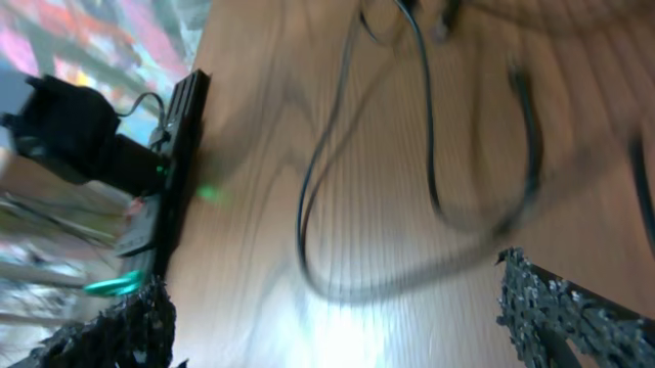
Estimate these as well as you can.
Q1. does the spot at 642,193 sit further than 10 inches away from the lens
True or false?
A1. false

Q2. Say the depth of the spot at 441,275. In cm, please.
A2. 21 centimeters

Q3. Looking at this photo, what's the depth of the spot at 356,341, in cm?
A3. 22 centimeters

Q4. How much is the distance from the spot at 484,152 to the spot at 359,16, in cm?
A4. 24 centimeters

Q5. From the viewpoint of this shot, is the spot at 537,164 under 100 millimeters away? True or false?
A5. false

